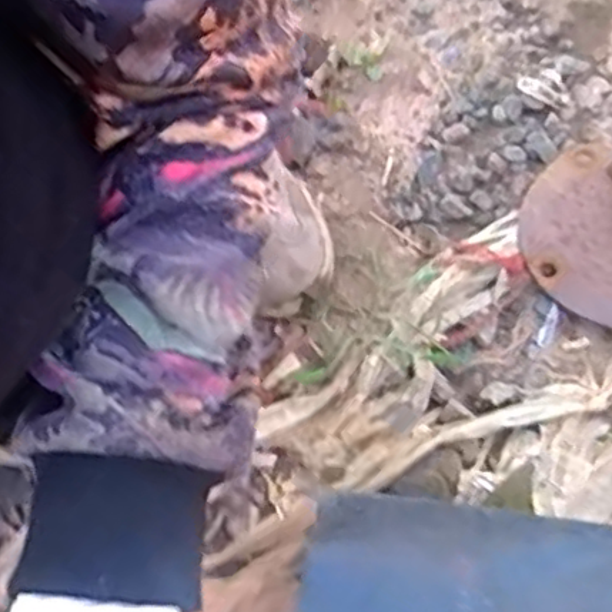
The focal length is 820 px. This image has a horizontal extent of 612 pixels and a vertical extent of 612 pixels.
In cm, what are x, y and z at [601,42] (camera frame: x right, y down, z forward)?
(22.5, -20.1, 62.5)

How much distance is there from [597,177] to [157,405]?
40.2 cm

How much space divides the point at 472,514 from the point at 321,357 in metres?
0.134

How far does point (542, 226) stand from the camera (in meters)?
0.540

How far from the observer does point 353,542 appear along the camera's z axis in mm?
383

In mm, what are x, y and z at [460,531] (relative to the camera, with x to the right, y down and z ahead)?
(76, 111, 395)

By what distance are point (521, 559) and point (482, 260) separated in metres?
0.213

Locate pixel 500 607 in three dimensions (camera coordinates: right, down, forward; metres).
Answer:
(0.087, 0.135, 0.357)

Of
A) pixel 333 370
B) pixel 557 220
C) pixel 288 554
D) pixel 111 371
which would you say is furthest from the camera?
pixel 557 220

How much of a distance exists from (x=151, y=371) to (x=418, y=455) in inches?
9.64

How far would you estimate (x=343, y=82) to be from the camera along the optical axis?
611 millimetres

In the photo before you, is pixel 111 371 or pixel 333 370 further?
pixel 333 370

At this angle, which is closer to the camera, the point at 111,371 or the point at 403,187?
the point at 111,371

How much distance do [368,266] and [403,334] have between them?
0.057m

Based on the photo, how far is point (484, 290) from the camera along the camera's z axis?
527 millimetres

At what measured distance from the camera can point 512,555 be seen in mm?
381

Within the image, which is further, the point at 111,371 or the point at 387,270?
the point at 387,270

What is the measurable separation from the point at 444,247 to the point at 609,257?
0.105m

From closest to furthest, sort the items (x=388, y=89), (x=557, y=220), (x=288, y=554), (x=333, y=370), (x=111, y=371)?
1. (x=111, y=371)
2. (x=288, y=554)
3. (x=333, y=370)
4. (x=557, y=220)
5. (x=388, y=89)

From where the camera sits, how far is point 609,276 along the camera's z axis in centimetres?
51.5

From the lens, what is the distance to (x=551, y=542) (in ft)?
1.280

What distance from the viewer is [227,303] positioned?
0.926ft

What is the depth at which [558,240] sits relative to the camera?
1.747 feet
